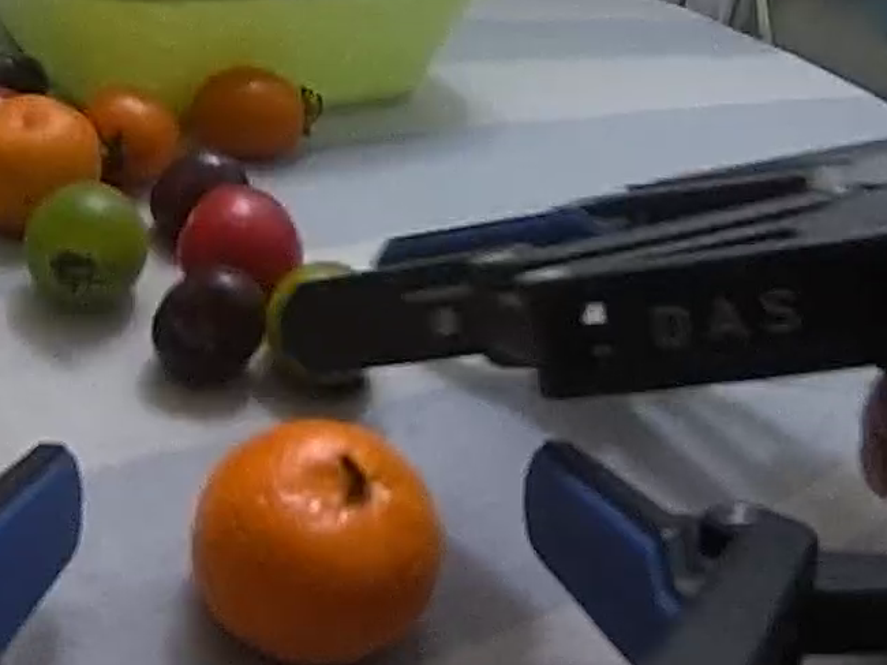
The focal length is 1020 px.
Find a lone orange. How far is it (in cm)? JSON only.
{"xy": [318, 540], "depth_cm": 13.4}
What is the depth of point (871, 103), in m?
0.512
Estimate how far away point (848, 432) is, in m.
0.247
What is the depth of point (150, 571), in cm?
17.8
